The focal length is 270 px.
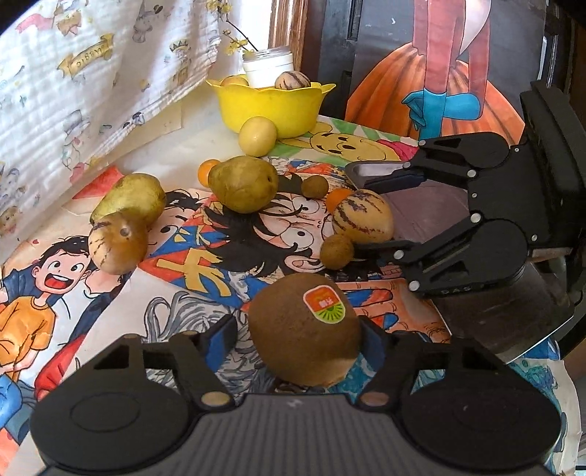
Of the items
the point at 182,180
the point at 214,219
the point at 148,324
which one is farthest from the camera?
the point at 182,180

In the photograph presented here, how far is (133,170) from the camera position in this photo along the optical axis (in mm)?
314

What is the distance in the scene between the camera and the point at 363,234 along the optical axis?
0.691 ft

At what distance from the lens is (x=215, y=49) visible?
0.350m

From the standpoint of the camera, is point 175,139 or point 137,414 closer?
point 137,414

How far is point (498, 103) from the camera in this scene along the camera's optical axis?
1.835 feet

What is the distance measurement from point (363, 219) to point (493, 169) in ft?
0.369

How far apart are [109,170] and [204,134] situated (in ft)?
0.645

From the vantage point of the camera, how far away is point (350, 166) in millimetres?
343

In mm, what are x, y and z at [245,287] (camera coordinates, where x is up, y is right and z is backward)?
(-24, -35, -189)

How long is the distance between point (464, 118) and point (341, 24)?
1.488ft

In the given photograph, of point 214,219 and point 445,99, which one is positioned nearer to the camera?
point 214,219

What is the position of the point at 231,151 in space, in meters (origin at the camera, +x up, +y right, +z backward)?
(0.154, -0.096, -0.381)

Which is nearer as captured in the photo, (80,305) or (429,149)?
(80,305)

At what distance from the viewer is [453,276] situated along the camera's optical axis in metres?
0.152

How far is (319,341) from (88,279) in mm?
189

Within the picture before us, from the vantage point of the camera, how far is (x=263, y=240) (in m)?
0.233

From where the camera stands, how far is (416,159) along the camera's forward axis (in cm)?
20.5

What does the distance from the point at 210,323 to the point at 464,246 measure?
0.172m

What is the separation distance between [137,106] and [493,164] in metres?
0.377

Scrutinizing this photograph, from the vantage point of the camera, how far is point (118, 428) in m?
0.040

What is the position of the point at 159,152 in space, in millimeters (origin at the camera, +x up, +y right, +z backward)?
(153, -206, -355)

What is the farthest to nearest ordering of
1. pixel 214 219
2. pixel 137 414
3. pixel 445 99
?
1. pixel 445 99
2. pixel 214 219
3. pixel 137 414
